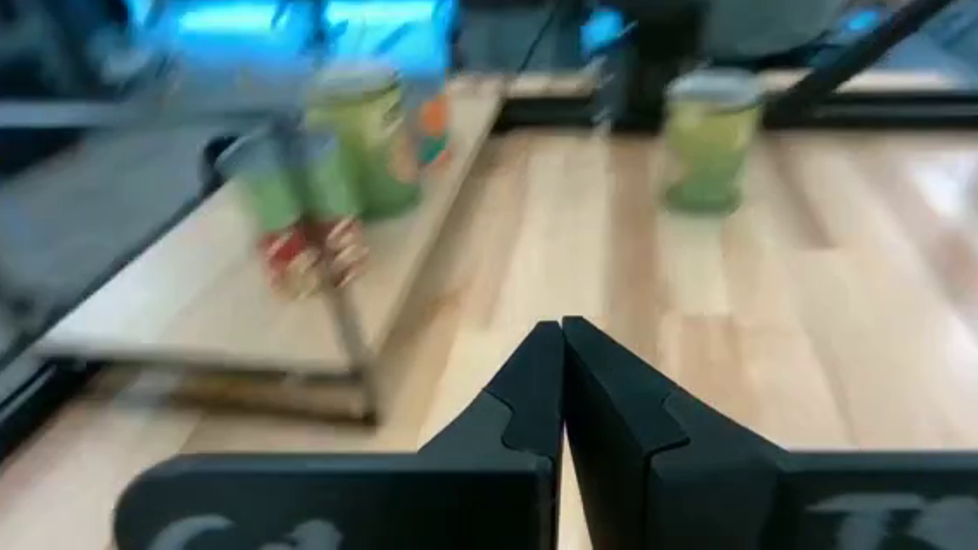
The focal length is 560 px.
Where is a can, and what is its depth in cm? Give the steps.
Pixel: (713, 99)
Edges: (703, 210), (717, 69)
Span in pixels = √((717 − 703)² + (210 − 69)²) = 142 px
Actual span ≈ 11.4 cm
Depth = focal length × actual span ÷ span in pixels = 560 × 11.4 ÷ 142 = 45.0 cm
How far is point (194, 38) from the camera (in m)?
3.474
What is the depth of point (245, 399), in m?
0.330
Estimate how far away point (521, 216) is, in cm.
48.1
